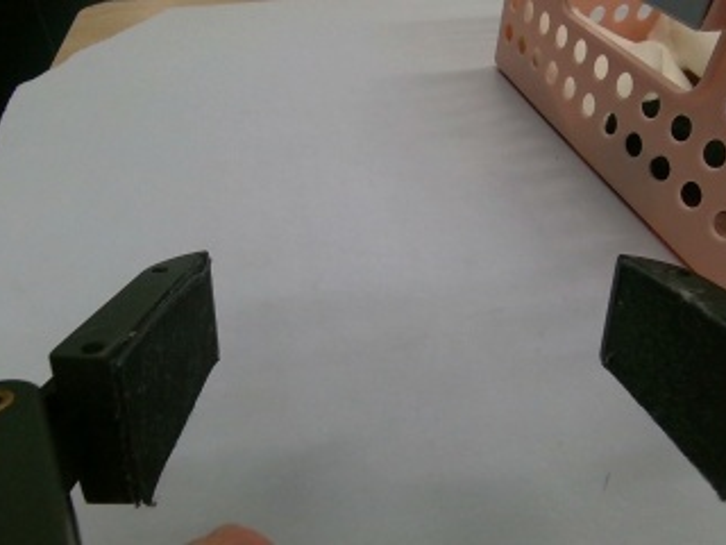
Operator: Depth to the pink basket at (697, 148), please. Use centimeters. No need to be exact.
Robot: 16 cm or so.
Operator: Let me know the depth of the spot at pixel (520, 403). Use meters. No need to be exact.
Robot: Somewhere near 0.13 m.
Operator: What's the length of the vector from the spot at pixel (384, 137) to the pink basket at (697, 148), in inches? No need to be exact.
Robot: I'd say 5 in.
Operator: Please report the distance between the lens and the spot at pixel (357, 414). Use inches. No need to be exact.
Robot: Roughly 5 in.
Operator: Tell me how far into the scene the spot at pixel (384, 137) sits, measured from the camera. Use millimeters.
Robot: The spot at pixel (384, 137) sits about 224 mm away.
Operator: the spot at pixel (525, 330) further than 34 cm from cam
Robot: No.
